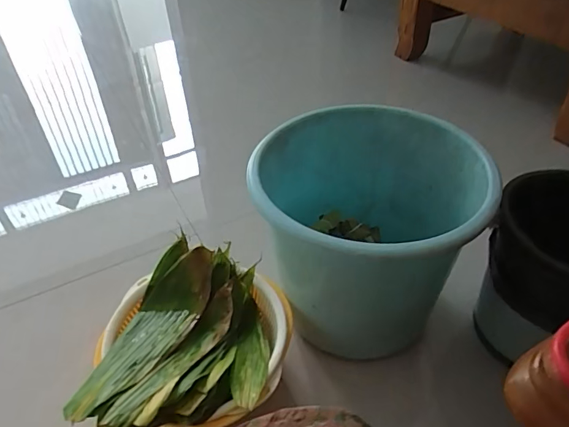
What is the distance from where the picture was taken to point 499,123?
162.5 centimetres

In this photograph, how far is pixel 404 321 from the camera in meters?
0.661

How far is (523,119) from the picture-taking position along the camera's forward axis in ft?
5.111

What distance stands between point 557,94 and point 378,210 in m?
0.992

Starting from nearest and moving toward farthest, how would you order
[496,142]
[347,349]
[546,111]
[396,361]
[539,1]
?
[347,349]
[396,361]
[539,1]
[546,111]
[496,142]

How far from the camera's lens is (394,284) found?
59.6 cm

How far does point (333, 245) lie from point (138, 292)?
1.295 feet

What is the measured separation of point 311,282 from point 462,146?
0.312 m

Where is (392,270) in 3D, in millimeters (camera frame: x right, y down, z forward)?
(140, 74, 574)

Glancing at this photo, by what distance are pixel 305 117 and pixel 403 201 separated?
238 mm

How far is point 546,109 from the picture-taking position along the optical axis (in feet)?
4.875

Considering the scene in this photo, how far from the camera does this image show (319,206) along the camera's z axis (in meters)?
0.822

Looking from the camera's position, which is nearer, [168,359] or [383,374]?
[168,359]

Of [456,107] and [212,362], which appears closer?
[212,362]

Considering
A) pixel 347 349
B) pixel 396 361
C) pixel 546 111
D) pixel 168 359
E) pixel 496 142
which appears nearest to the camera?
pixel 168 359

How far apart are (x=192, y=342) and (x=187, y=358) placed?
0.038 m

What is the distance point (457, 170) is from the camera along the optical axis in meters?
0.699

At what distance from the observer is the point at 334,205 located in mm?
827

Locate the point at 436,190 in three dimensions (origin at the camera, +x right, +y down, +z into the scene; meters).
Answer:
(0.256, -0.039, 0.745)

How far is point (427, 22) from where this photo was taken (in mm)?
1457

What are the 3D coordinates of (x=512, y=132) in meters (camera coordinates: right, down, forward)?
(0.824, -0.294, 1.604)

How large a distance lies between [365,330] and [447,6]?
1.158 m

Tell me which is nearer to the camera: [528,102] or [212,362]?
[212,362]
